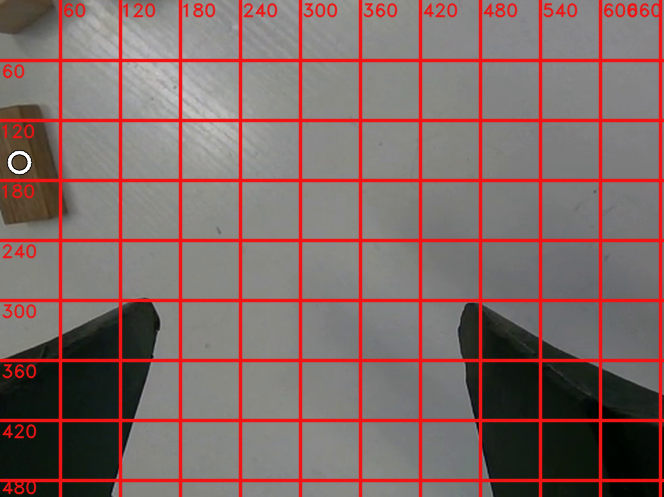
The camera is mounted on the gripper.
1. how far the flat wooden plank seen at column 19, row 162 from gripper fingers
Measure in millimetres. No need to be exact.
206 millimetres
